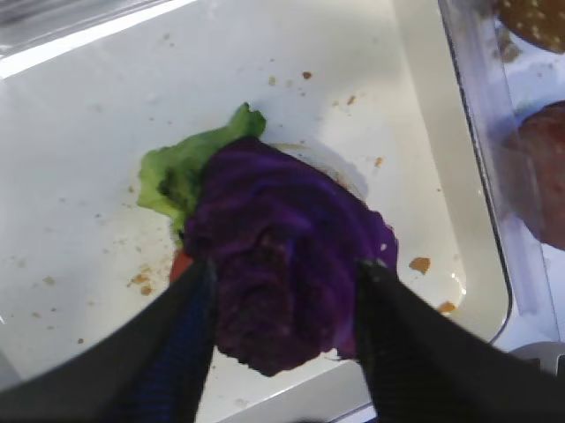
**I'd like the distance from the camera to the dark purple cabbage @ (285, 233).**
0.157 meters

